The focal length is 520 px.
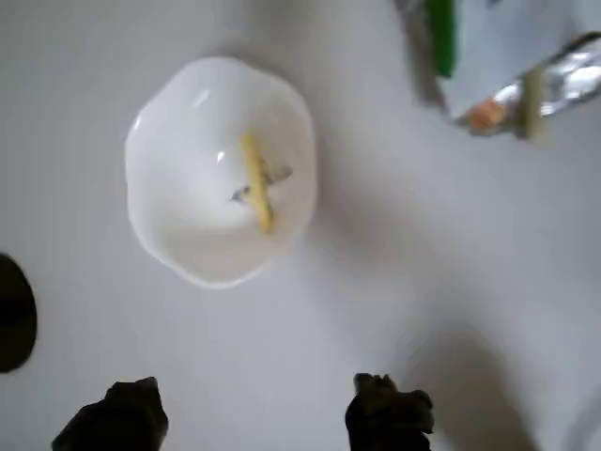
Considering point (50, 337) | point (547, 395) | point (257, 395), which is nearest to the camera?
point (547, 395)

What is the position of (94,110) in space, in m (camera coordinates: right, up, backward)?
(-0.178, 0.082, -0.330)

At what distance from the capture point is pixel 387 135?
0.848 ft

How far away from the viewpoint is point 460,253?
24.9cm

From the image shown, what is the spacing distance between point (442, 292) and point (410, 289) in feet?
0.054

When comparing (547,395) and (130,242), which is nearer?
(547,395)

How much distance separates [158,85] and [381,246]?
7.01 inches

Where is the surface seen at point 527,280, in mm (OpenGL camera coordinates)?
(93, -28, -237)

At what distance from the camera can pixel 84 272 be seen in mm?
340

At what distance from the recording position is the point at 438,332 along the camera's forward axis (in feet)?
0.833

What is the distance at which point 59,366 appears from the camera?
361 millimetres

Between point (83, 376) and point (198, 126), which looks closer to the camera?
point (198, 126)

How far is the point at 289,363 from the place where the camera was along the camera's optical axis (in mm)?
283

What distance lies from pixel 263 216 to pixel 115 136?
13.2cm

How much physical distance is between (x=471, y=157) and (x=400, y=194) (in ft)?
0.134

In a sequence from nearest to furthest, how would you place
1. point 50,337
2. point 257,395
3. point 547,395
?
point 547,395, point 257,395, point 50,337

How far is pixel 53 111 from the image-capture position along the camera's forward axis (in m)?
0.348

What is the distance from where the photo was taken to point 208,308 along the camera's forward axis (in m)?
0.301

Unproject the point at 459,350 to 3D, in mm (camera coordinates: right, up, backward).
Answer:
(62, -65, -250)

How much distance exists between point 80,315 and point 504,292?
30.1 centimetres

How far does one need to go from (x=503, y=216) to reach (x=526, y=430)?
11.6cm

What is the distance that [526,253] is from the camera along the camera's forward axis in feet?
0.779
